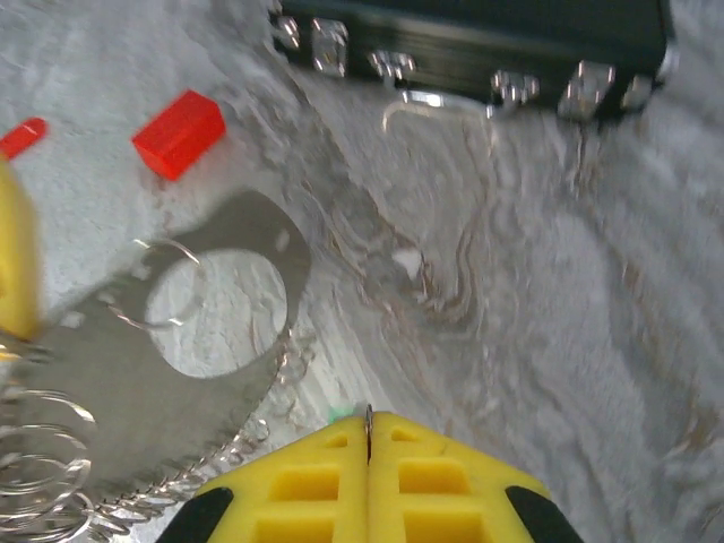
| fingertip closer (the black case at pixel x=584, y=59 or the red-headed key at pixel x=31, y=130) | The black case. |
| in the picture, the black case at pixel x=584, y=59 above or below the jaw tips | Above. |
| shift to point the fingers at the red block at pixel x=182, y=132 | 13cm to the left, 3cm up. |
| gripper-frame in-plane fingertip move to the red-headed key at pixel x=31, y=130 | 26cm to the left, 3cm up. |
